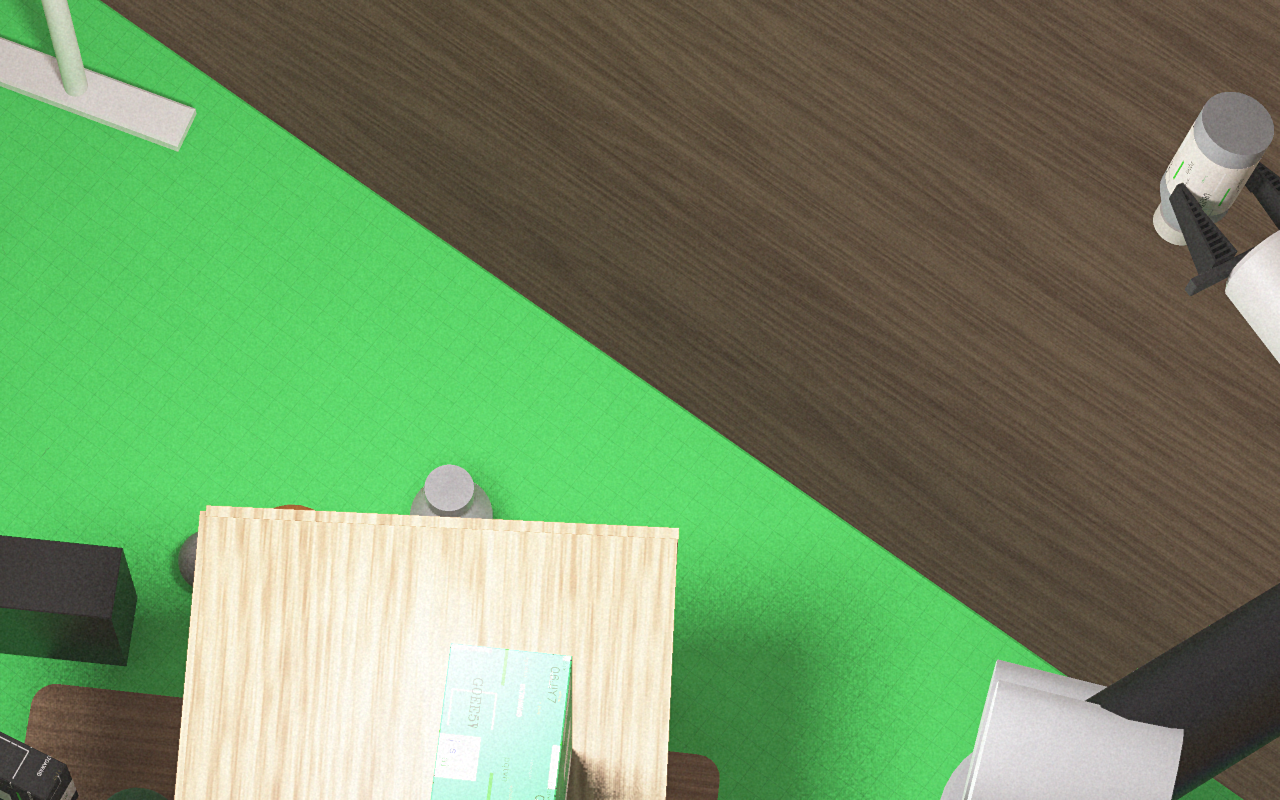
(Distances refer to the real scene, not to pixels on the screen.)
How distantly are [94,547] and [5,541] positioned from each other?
55 millimetres

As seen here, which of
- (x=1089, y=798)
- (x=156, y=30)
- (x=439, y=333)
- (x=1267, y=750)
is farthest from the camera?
(x=156, y=30)

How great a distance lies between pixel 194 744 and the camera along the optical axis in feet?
7.754

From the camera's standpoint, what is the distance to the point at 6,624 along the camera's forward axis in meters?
2.615

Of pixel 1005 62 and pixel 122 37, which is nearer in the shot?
pixel 122 37

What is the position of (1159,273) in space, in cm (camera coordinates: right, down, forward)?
(44.4, -10.8, 359.4)

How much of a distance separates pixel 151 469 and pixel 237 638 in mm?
357

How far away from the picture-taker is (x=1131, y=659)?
11.376 feet

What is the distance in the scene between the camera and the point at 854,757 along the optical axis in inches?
104.59

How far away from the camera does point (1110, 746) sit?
2.251 meters

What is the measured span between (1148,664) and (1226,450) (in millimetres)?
1249

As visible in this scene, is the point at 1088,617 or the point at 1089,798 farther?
the point at 1088,617

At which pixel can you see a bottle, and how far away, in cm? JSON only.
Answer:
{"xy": [1215, 159], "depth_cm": 243.0}

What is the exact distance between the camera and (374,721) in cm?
237.0

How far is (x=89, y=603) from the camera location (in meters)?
2.585

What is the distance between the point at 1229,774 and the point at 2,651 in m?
1.178

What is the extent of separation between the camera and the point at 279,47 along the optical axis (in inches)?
144.08

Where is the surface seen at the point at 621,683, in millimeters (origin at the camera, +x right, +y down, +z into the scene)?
(-10, 160, 2380)
